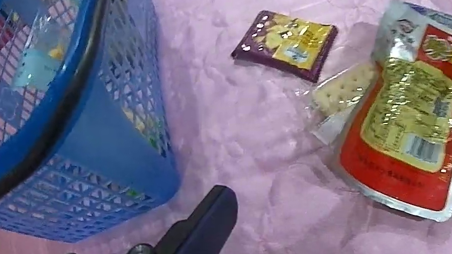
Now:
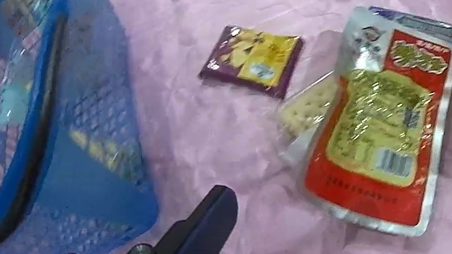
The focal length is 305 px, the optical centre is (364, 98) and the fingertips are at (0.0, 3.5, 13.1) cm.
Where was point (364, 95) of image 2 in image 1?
[397, 83]
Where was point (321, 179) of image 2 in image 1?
[353, 159]
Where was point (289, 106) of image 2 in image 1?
[322, 89]
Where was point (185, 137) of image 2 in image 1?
[213, 114]
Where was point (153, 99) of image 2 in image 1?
[182, 76]
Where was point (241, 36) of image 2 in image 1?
[276, 21]
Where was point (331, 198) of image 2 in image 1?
[362, 178]
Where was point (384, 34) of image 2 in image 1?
[418, 28]
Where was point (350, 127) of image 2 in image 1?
[383, 111]
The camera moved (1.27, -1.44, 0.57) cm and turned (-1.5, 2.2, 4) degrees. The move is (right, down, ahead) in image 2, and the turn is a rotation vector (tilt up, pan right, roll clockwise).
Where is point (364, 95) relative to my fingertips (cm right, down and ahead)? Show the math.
In image 1: (397, 83)
Lens distortion: small
With the camera's turn undone = (397, 83) rotated by (1.5, -2.2, -4) degrees = (384, 73)
Shift in y = 73 − 95 = -22 px
Pixels from centre = 73 − 98 = -25 px
Depth = (focal length × move down − pixels from centre × move ahead) / shift = (305 × (-1.44) − (-25) × 0.57) / (-22) = (-439.2 − (-14.25)) / (-22) = -424.95 / (-22) = 19.3 cm
Right of the camera = (x − centre x) × depth / focal length = (364 − 364) × 19.3 / 305 = 0.0 cm
Down from the camera = (y − centre y) × depth / focal length = (95 − 98) × 19.3 / 305 = -0.2 cm
Offset = (right, down, depth) − fingertips = (0.0, -0.2, 19.3) − (0.0, 3.5, 13.1) = (0.0, -3.7, 6.2) cm
Between the fingers? no
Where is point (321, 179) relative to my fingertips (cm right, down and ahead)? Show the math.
In image 1: (353, 159)
Lens distortion: too large to triangulate
Estimated depth ≈ 16.7 cm
Right of the camera ≈ -2.4 cm
Down from the camera ≈ 4.6 cm
Offset = (right, down, depth) − fingertips = (-2.4, 4.6, 16.7) − (0.0, 3.5, 13.1) = (-2.4, 1.1, 3.6) cm
Between the fingers? no
